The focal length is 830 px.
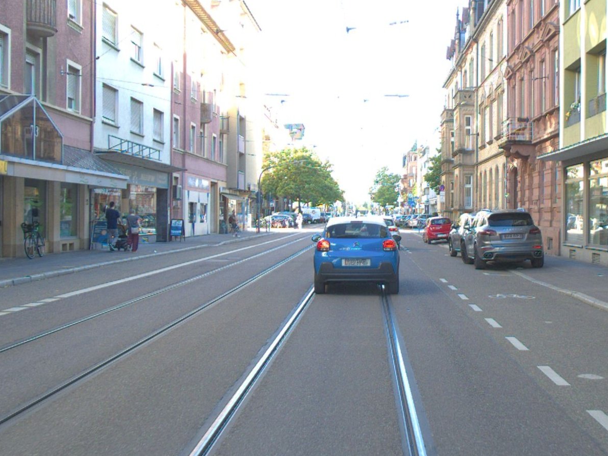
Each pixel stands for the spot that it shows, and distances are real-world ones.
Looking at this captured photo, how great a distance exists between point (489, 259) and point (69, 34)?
57.0 feet

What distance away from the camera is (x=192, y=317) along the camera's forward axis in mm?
12591

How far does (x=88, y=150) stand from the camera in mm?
32983

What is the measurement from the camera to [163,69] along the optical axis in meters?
44.9

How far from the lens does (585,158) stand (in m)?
25.9

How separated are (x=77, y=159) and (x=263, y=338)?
20778 mm

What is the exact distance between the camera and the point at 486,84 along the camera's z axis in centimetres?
4844

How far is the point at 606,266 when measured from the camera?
73.4ft

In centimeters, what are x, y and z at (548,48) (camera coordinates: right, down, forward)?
(945, -662, 3119)

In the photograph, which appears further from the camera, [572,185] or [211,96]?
[211,96]

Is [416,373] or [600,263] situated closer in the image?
[416,373]

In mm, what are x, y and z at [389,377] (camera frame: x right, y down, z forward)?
(817, 1374, 7928)

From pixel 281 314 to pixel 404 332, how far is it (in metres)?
2.51

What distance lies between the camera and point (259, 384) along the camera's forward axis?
7.66 metres

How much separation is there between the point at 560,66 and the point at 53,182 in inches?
730

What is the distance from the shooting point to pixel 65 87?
1204 inches

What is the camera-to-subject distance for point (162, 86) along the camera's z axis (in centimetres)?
4440

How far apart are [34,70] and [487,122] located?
2769 centimetres

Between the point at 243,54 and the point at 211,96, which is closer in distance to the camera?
the point at 211,96

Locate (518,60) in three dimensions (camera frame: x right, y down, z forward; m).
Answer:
(10.04, -7.52, 38.03)

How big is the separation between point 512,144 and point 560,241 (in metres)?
6.16

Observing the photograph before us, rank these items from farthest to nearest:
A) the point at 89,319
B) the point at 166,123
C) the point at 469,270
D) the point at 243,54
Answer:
the point at 243,54 > the point at 166,123 > the point at 469,270 > the point at 89,319

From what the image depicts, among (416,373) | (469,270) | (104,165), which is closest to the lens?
(416,373)
